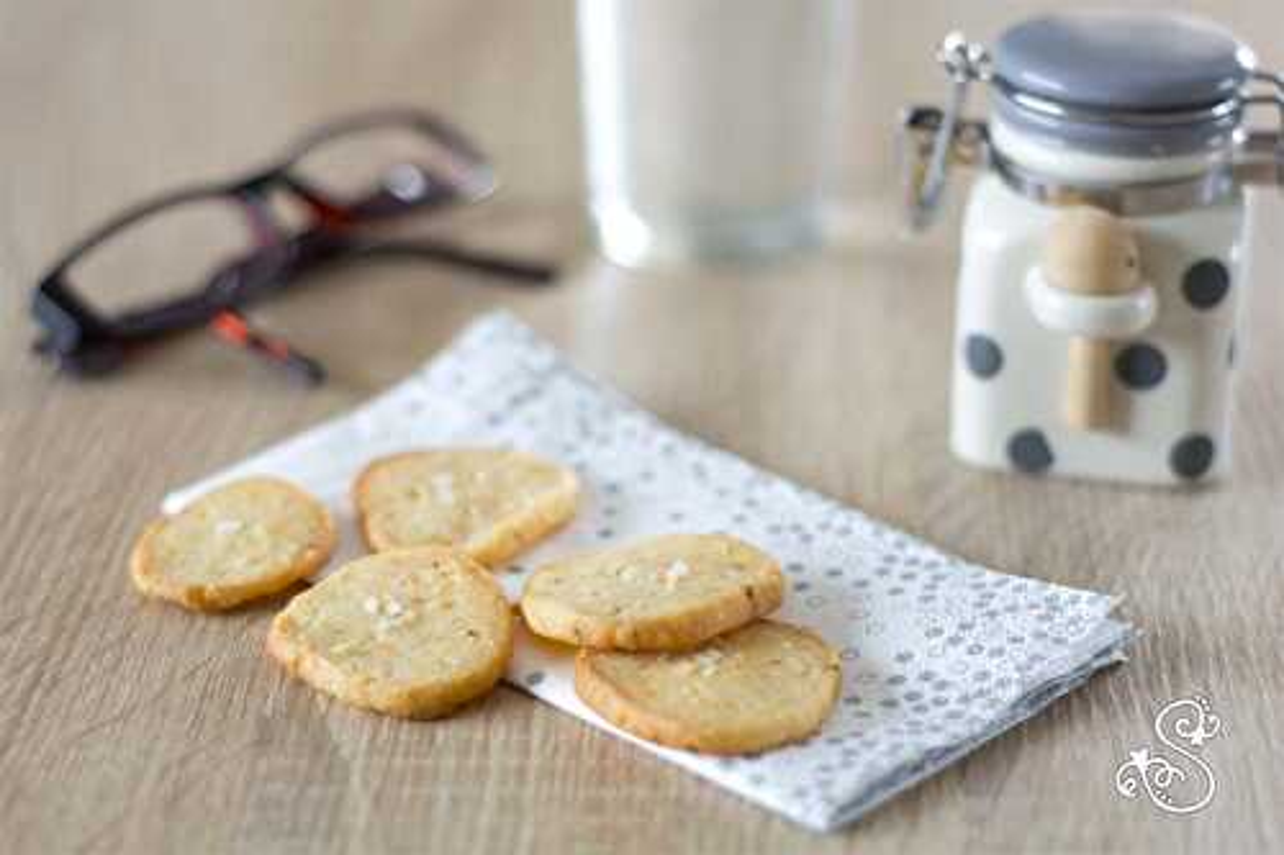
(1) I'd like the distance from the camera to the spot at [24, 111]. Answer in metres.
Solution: Somewhere near 0.891m.
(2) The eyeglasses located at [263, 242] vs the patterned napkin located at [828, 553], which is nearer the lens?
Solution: That would be the patterned napkin.
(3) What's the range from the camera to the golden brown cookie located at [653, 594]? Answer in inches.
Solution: That's 24.6in.
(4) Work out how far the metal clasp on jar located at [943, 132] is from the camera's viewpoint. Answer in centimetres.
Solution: About 70.7cm.
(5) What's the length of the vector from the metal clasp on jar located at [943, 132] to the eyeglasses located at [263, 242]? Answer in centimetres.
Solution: My estimate is 17.8cm.
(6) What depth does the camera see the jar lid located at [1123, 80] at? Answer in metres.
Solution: Its depth is about 0.654m.
